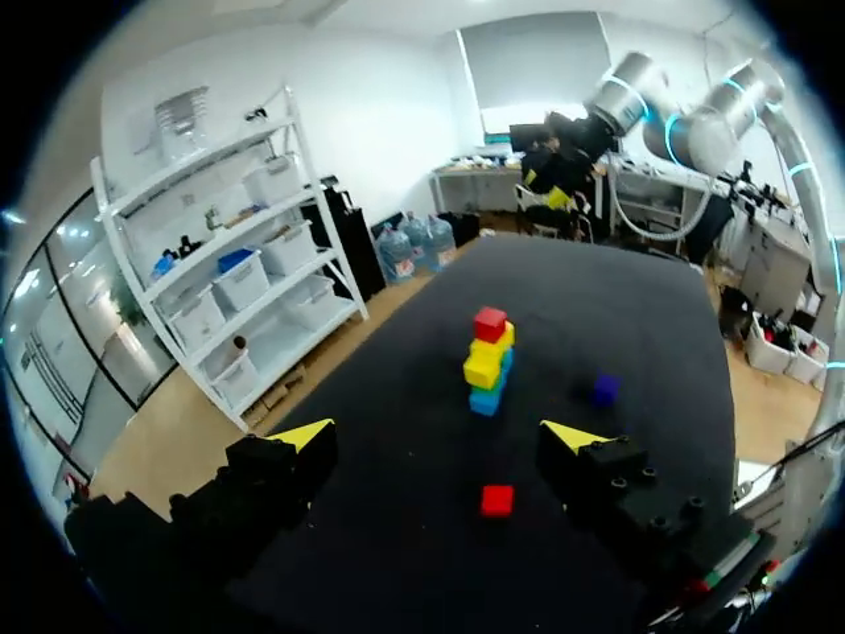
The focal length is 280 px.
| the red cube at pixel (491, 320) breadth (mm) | 38 |
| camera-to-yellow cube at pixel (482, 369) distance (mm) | 310 |
